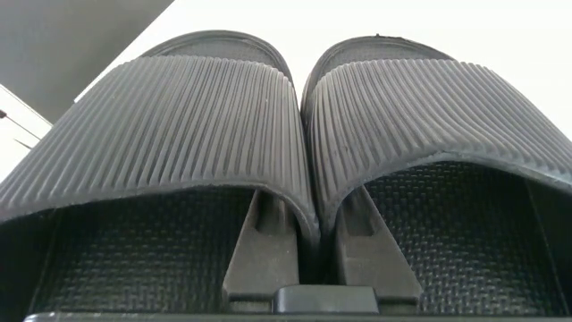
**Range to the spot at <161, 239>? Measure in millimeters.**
103 millimeters

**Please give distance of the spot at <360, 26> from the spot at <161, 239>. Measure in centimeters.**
31.1 centimeters

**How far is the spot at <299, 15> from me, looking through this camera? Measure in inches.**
13.3 inches

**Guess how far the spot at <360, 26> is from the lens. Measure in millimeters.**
324 millimeters

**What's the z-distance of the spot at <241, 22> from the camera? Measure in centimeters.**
34.2 centimeters

